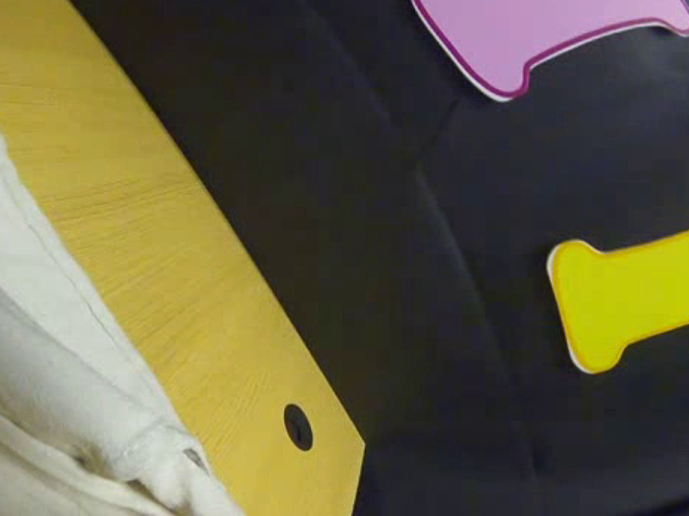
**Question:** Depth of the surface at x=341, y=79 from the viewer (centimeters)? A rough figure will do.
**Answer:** Its depth is about 47 cm.

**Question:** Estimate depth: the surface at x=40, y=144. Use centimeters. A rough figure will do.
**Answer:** Close to 33 cm.

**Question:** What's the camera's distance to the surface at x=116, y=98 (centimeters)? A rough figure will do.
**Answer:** The surface at x=116, y=98 sits about 50 cm away.

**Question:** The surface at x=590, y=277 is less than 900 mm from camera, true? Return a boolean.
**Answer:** true

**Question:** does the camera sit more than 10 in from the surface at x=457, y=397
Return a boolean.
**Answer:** true

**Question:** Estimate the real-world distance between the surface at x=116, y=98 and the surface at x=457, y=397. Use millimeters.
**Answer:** I'd say 575 mm.

